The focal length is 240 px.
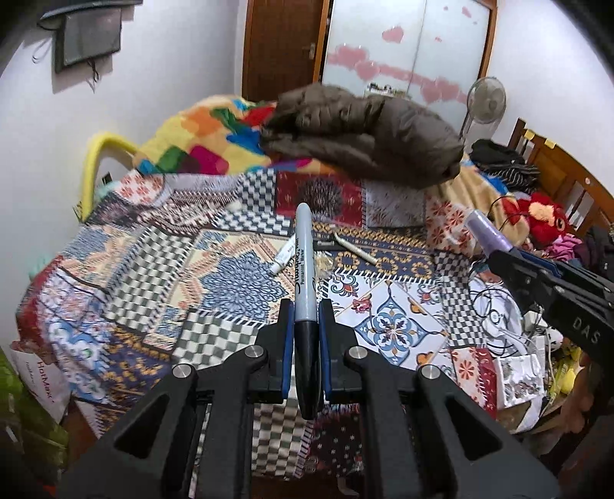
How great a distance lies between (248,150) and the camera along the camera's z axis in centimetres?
62.5

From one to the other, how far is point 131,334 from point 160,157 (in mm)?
547

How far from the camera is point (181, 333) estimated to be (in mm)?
275

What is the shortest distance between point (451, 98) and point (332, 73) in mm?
1137

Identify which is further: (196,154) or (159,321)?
(196,154)

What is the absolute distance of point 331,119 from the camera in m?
0.480

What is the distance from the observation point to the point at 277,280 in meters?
0.355

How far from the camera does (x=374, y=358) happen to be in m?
0.073

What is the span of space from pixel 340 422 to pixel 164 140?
824 mm

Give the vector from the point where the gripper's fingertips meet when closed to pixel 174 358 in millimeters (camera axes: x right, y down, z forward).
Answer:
(-173, 110, 115)

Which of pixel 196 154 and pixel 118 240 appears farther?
pixel 196 154

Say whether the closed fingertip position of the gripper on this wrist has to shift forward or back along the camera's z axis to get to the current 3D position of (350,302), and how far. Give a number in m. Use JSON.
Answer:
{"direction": "forward", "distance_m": 0.208}

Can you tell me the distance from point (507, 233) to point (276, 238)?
68.9 centimetres

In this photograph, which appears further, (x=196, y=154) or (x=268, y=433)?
(x=196, y=154)

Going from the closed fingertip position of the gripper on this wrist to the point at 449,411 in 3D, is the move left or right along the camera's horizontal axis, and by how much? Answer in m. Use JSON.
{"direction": "right", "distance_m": 0.044}

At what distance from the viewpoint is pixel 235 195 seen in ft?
1.766

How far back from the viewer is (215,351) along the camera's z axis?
0.262m

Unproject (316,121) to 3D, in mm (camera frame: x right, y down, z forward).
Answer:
(22, -303, 510)

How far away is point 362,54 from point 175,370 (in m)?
2.201

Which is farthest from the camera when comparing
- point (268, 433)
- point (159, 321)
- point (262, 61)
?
point (262, 61)

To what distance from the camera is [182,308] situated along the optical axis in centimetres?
30.3

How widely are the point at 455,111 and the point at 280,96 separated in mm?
1998

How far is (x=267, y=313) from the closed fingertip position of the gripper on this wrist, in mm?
202

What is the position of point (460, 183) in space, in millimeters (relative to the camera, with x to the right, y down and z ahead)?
(438, -182, 553)

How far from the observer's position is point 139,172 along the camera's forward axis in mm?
573

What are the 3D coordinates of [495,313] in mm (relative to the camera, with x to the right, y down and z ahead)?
(460, 161, 422)

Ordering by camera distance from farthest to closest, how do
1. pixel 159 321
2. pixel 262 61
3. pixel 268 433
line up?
pixel 262 61 > pixel 159 321 > pixel 268 433
